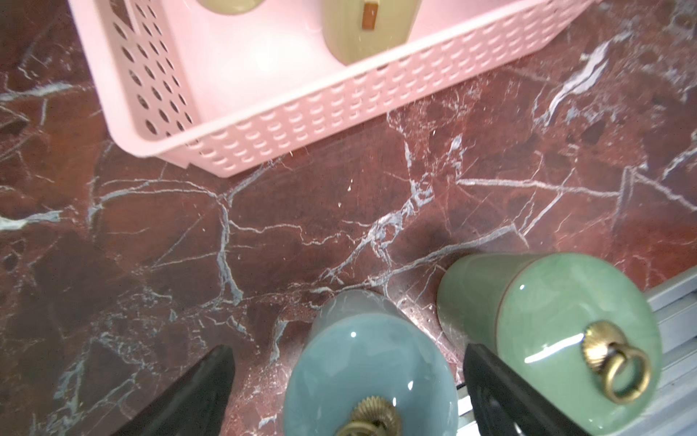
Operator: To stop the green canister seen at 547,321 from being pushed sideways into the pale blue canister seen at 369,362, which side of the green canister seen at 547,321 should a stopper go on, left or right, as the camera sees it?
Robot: left
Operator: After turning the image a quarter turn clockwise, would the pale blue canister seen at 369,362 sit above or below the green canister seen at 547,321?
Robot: above
